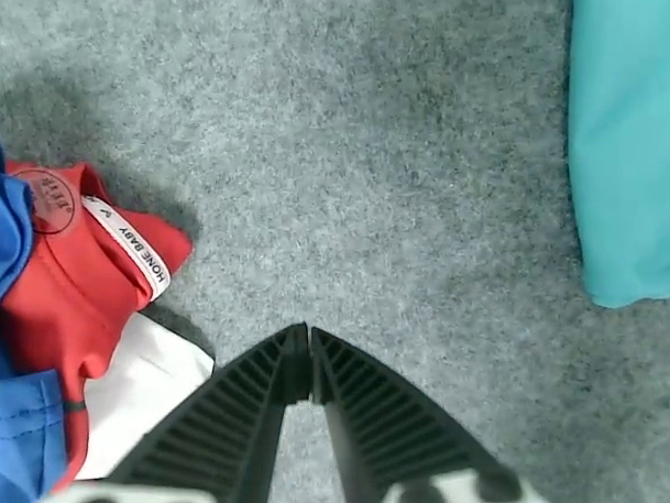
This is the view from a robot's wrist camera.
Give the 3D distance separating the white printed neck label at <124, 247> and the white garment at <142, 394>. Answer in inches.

2.7 inches.

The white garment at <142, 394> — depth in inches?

8.6 inches.

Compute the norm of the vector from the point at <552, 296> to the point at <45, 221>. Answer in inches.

8.4 inches.

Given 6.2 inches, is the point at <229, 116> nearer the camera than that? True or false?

False.

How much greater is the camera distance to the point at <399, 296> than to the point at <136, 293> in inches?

1.2 inches.

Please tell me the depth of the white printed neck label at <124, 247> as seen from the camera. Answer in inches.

7.7 inches.

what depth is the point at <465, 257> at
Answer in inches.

8.8 inches.

